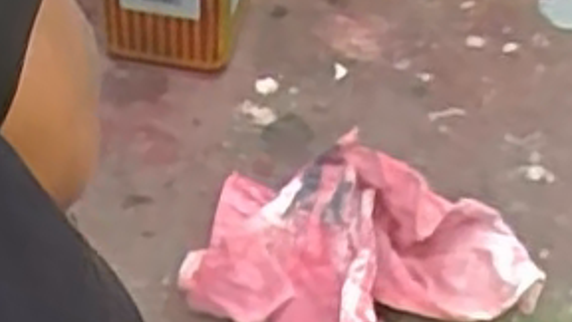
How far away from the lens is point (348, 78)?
3.152 feet

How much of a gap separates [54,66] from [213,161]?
1.942 feet

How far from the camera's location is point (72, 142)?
0.315 meters

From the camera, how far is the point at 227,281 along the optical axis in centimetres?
75.5

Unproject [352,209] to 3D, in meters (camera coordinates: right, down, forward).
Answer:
(0.045, 0.033, 0.787)

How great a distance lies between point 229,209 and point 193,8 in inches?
7.47

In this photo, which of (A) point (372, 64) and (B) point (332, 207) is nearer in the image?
(B) point (332, 207)

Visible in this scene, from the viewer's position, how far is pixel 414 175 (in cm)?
76.6

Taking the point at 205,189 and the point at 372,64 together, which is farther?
the point at 372,64

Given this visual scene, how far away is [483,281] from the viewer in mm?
773

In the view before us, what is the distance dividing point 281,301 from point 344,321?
1.74 inches

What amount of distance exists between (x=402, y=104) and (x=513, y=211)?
0.441 ft

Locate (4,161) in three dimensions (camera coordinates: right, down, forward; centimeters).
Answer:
(-6.0, 0.0, 24.5)

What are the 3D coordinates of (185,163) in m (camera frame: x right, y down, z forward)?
(-0.078, 0.002, 0.894)

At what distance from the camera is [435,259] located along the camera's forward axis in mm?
782

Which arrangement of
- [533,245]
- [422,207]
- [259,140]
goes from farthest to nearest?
[259,140]
[533,245]
[422,207]

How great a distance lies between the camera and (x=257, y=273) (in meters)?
0.756

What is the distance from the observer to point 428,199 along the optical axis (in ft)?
2.427

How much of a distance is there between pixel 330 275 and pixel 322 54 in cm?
26.0

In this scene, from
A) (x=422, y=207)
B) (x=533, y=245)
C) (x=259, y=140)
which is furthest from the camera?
(x=259, y=140)

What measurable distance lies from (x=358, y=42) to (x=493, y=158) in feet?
0.537

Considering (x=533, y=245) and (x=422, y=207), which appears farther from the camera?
(x=533, y=245)

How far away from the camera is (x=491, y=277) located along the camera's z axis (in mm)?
771
